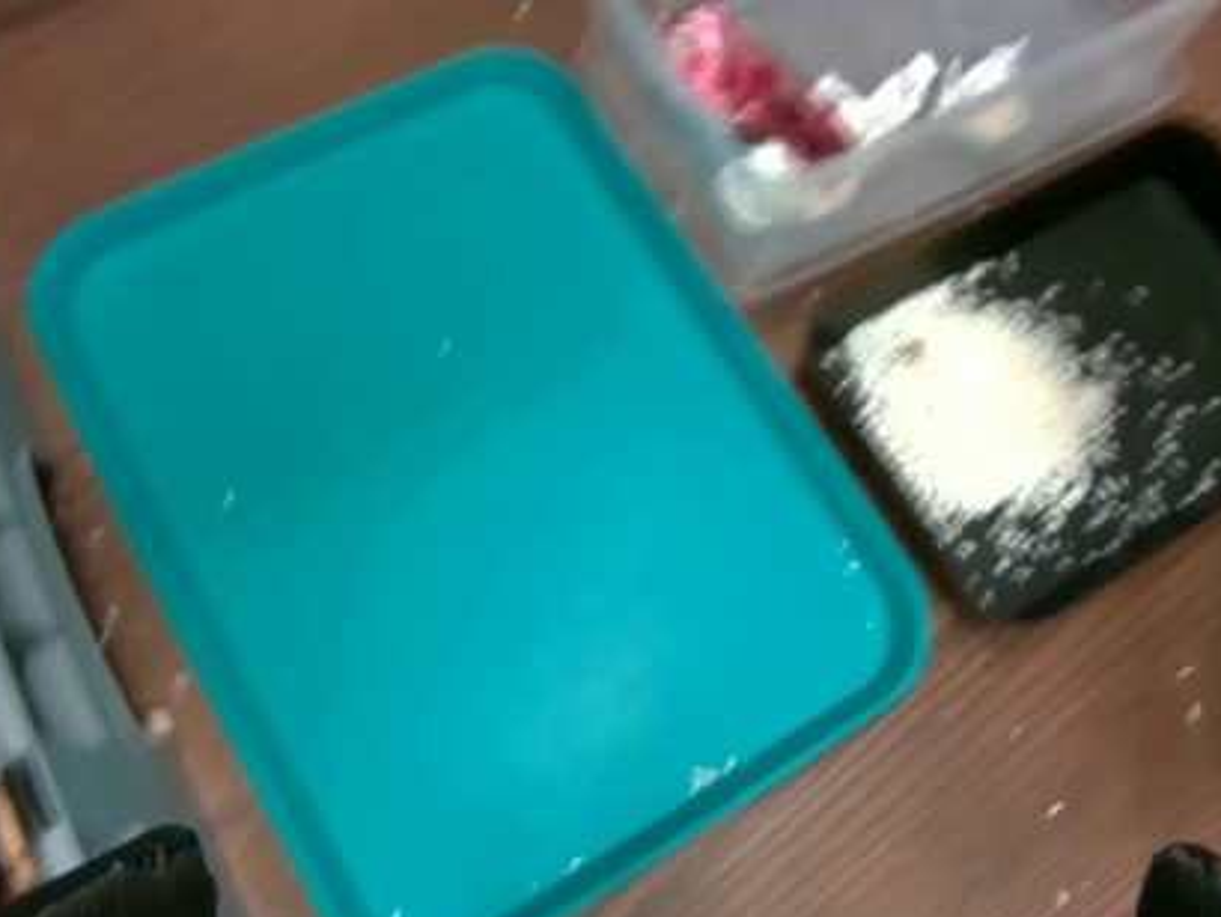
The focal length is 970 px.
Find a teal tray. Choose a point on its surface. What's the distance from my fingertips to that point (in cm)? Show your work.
Where the fingertips would meet: at (668, 880), depth ≈ 9.5 cm
Teal tray: at (534, 576), depth ≈ 46.1 cm
Forward = object depth − fingertip depth = 46.1 − 9.5 = 36.6 cm
Right of the fingertips ≈ -6.8 cm
Down from the fingertips ≈ -1.6 cm
Straight-line distance = √(forward² + right² + down²) = √(36.6² + (-6.8)² + (-1.6)²) = 37.3 cm
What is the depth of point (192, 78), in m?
0.531
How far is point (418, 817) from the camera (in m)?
0.426
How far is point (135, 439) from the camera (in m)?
0.464
